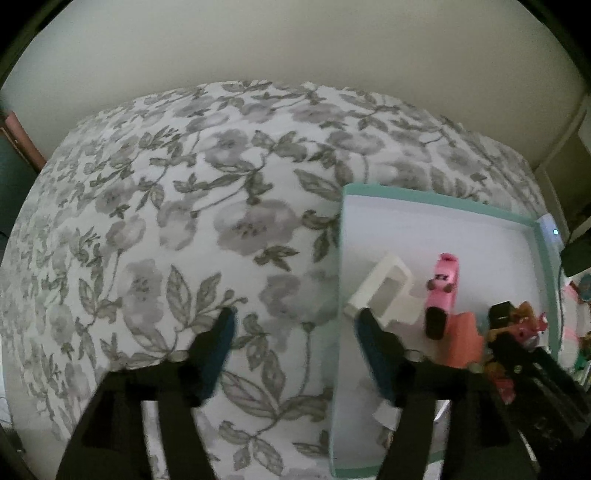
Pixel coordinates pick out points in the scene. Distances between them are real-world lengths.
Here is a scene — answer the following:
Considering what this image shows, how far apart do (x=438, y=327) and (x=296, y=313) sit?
0.364 feet

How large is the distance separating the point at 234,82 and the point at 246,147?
21.7 centimetres

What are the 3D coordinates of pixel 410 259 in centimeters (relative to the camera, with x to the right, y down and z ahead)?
(10.5, 0.5, 18.5)

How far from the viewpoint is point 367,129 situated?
257 mm

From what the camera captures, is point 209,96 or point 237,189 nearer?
point 237,189

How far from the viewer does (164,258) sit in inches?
7.76

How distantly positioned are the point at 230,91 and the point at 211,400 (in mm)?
436

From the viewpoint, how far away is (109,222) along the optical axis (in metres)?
0.217

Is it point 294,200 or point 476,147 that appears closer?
point 294,200

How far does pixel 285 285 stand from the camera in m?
0.185

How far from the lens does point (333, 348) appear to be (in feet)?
0.539

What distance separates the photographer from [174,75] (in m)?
0.337

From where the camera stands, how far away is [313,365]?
160mm

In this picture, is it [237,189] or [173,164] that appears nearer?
[237,189]

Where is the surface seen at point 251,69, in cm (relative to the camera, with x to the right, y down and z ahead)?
(-8.4, -35.7, 32.7)

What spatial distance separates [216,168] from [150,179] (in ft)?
0.310

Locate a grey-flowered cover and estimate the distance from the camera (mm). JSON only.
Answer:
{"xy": [192, 229], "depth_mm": 208}

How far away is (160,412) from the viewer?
4.9 cm
